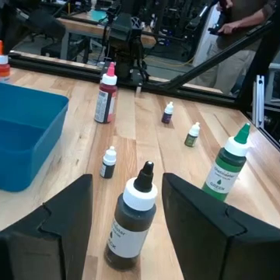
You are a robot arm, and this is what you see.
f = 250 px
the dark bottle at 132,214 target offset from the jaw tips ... Right: 0 in, then down: 3 in, then forward: 3 in.
